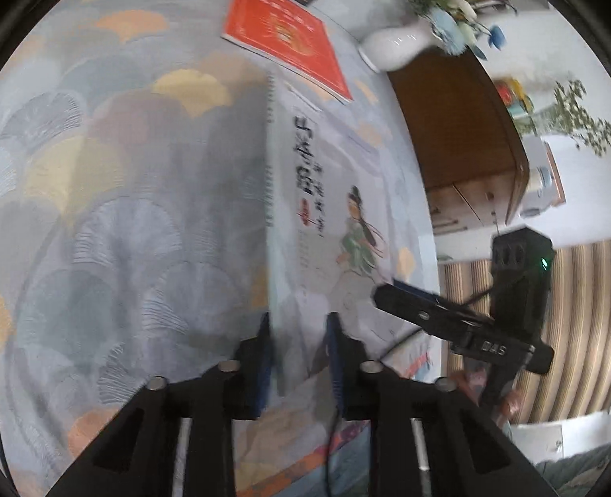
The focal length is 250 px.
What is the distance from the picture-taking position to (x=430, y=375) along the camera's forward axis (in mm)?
342

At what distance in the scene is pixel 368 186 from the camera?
0.823 ft

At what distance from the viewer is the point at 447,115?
40.1cm

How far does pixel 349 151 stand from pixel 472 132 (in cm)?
34.4

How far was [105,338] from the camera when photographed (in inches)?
3.03

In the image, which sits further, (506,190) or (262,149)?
(506,190)

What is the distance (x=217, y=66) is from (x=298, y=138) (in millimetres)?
88

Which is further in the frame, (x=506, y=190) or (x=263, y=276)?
(x=506, y=190)

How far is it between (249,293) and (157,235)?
0.061 meters

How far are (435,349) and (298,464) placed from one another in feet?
1.084

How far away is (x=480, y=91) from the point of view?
1.086 feet

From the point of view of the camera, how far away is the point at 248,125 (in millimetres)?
152

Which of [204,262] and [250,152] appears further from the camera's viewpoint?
[250,152]

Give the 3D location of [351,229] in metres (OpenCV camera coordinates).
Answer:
(0.040, -0.017, 0.213)

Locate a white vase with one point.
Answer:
[390, 50]

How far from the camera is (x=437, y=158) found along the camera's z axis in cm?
43.4

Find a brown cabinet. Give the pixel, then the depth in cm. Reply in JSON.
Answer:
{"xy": [458, 134], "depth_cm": 39.0}

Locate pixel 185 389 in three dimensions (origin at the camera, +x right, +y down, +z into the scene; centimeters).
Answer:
(-4.0, 4.7, 6.5)

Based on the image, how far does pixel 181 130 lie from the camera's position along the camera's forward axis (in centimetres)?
11.8
